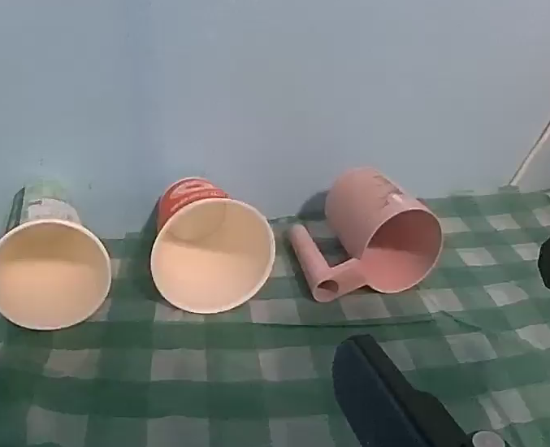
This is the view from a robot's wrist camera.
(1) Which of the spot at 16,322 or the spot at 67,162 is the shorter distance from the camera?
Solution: The spot at 16,322 sits closer.
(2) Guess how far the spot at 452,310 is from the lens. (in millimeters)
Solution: It's roughly 378 mm from the lens.
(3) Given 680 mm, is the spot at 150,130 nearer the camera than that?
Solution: Yes.
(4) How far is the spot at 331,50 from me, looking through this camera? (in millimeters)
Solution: It's about 429 mm away.
